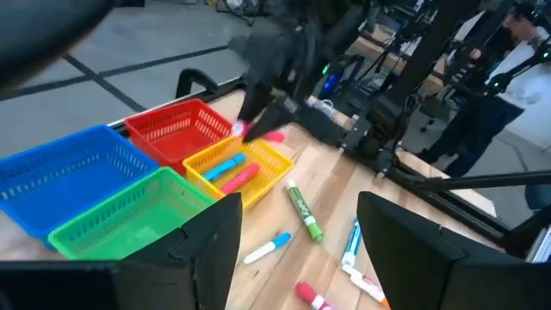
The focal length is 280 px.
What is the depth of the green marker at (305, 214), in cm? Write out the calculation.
Physical size ≈ 12.0 cm
Edges: (287, 181), (320, 241)
Size in the image = √((320 − 287)² + (241 − 181)²) = 68 px
Distance = focal length × physical size / size in the image = 280 × 12.0 / 68 = 49.4 cm
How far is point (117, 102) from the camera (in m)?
1.856
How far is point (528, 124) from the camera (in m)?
3.783
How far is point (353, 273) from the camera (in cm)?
41.5
